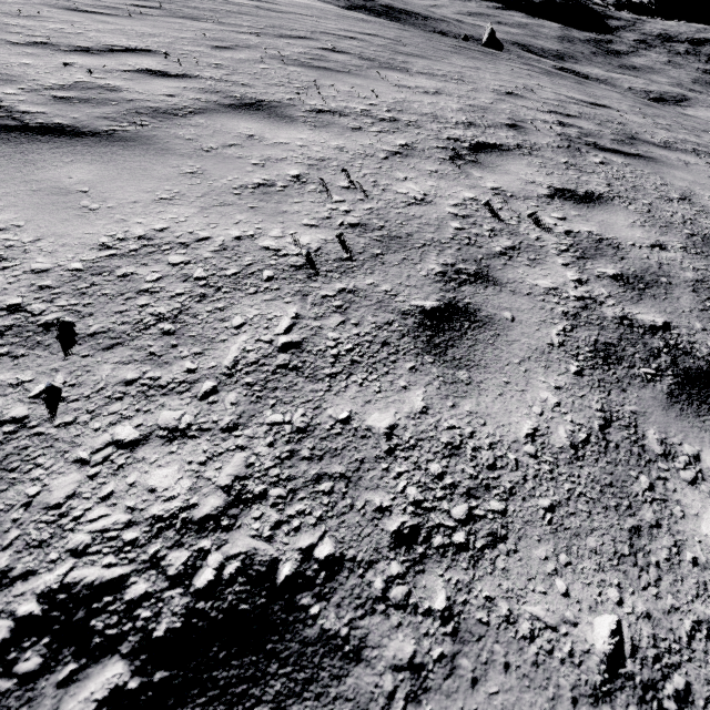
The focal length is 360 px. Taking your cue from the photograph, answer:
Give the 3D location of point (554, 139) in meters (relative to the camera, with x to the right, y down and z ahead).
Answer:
(2.34, -2.53, 4.17)

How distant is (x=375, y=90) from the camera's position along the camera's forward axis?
4.48 meters

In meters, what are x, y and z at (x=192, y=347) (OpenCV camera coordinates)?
(-0.56, -0.02, 1.21)

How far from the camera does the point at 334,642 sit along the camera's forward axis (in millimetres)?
738

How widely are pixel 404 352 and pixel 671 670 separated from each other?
1.05 meters

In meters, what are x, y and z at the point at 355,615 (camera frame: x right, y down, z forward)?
(0.00, 0.57, 0.78)

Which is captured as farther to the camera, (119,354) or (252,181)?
(252,181)

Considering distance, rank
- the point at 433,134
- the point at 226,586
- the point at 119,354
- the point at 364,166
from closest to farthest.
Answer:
the point at 226,586, the point at 119,354, the point at 364,166, the point at 433,134

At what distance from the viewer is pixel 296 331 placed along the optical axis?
1342 mm

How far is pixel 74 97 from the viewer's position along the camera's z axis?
276cm

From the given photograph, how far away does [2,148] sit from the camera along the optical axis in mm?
2025

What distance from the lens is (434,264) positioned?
5.96 feet

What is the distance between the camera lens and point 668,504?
1100 mm

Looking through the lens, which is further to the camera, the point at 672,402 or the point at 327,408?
the point at 672,402

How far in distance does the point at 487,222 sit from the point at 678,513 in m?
1.79

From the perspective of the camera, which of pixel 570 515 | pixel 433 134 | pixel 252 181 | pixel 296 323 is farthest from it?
pixel 433 134

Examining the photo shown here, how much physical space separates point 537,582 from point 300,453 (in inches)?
27.0

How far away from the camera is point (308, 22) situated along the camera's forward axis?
9531mm

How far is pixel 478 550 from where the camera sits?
910 mm

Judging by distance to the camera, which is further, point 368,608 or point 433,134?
point 433,134

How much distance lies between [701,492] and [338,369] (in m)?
1.25

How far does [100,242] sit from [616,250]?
2936 millimetres

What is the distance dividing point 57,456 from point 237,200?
1566mm
